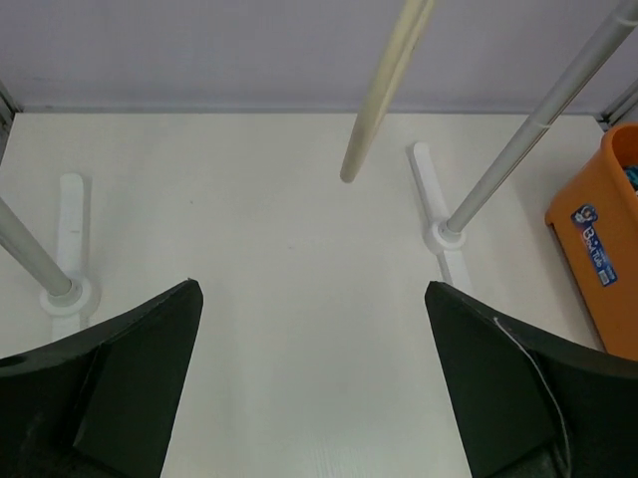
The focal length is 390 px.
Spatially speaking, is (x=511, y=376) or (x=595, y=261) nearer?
(x=511, y=376)

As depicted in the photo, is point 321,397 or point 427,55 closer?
point 321,397

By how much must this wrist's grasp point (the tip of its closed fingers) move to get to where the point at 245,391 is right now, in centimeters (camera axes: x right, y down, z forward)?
(-8.6, 15.7, 30.8)

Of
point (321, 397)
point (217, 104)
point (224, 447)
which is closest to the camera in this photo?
point (224, 447)

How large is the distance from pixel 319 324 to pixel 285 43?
43.5 centimetres

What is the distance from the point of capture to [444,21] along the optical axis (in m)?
0.61

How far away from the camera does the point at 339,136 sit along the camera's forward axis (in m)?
0.69

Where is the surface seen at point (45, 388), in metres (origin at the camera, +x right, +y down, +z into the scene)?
(-0.046, 0.024, 0.064)

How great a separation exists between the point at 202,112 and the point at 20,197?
304mm

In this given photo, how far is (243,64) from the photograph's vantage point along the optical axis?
0.63m

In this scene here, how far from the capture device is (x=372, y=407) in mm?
470

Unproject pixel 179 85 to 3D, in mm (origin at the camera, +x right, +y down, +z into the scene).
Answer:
(-235, -263, 644)

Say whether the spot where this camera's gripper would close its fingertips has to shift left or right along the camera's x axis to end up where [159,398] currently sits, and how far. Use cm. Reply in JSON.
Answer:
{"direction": "left", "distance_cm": 4.4}

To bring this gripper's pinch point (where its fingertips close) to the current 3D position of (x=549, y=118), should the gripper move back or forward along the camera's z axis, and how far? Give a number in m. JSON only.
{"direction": "forward", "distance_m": 0.223}

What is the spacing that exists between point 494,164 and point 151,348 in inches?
17.35

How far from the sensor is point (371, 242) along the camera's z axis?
23.17 inches

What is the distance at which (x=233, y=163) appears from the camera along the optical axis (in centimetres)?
62.3

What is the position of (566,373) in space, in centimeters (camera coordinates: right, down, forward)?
(4.3, 2.3, 6.8)

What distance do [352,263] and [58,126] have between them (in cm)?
50.9

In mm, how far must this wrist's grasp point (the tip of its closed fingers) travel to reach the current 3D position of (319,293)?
389

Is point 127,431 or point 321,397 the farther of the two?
point 321,397

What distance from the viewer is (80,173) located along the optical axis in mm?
571

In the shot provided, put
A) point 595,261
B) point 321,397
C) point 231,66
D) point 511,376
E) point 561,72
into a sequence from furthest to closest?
point 561,72, point 231,66, point 595,261, point 321,397, point 511,376

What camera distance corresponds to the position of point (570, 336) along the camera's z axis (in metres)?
0.56

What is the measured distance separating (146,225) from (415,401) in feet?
1.41

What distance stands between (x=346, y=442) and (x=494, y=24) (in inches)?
26.49

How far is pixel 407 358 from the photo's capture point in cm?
50.8
